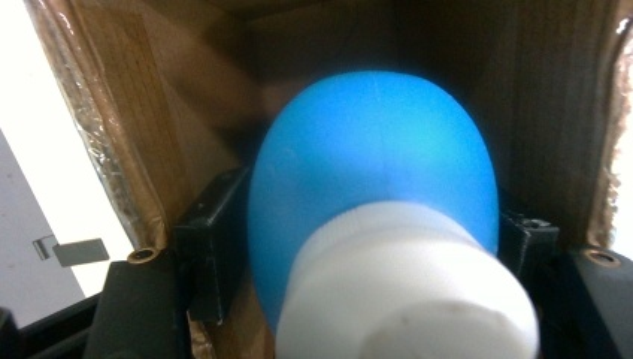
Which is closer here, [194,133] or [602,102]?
[602,102]

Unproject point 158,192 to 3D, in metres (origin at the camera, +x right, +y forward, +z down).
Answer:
(-0.032, 0.066, 0.003)

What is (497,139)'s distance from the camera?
0.322ft

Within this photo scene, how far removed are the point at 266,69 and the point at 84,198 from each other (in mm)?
187

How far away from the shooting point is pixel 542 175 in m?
0.072

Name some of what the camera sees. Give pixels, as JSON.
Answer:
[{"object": "blue rubber bulb", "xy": [373, 166]}, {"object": "white cap", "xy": [406, 292]}]

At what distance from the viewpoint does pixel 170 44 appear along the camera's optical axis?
3.14 inches

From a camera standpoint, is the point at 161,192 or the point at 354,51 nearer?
the point at 161,192

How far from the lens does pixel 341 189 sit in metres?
0.067

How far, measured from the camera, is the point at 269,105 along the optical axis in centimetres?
22.1

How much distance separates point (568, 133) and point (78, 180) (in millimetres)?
310

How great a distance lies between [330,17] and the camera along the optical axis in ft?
0.674

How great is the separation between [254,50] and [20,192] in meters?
0.245

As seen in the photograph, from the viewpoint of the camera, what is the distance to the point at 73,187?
0.261m

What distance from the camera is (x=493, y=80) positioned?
0.290 ft

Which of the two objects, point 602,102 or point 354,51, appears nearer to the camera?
point 602,102

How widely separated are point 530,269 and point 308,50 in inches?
7.28

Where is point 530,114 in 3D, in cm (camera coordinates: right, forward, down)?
(5.5, 8.2, -1.7)
